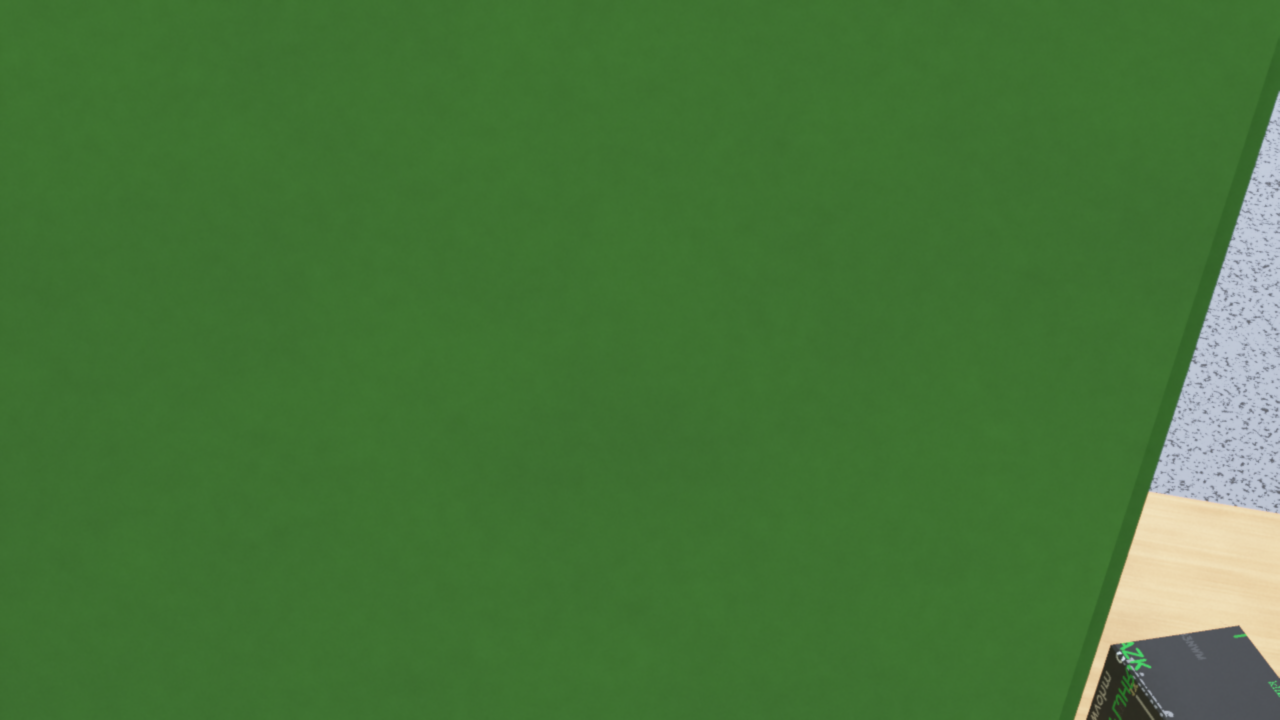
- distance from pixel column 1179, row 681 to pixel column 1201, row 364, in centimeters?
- 26 centimeters
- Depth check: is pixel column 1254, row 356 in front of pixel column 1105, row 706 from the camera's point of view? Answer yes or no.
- no
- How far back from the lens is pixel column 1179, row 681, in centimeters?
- 88 centimeters
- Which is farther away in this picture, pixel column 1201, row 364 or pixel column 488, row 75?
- pixel column 1201, row 364
